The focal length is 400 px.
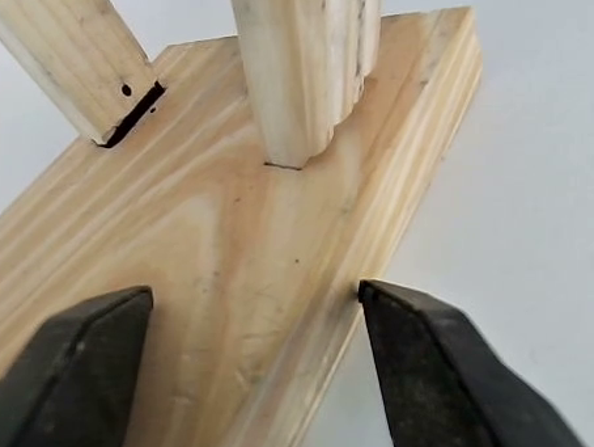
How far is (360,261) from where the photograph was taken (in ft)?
0.342

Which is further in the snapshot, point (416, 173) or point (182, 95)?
point (182, 95)

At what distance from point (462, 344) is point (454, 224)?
0.067 metres

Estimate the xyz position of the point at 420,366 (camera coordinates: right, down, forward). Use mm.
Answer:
(21, 25, 69)

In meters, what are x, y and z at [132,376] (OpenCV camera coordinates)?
(-0.035, 0.033, 0.081)

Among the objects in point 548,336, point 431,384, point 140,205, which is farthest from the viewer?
point 140,205

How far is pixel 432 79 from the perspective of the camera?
127mm

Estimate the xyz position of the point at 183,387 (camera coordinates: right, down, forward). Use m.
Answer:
(-0.025, 0.036, 0.084)

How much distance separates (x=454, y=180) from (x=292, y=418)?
0.298 ft

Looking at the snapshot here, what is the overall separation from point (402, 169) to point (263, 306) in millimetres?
58

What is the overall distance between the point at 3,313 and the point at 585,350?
0.169m

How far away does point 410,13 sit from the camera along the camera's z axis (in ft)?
0.499

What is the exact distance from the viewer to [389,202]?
4.50 inches

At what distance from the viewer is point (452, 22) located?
140 mm

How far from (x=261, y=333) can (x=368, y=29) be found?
9.2 centimetres

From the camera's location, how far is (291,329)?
3.51 inches

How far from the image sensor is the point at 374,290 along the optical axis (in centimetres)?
8.8

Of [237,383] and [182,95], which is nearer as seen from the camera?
[237,383]

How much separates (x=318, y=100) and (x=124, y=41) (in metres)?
0.115

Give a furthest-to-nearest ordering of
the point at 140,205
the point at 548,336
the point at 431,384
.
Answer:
the point at 140,205
the point at 548,336
the point at 431,384

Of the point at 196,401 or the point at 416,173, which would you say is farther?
the point at 416,173

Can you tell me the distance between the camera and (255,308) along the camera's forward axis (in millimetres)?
93

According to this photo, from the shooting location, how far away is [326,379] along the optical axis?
106mm
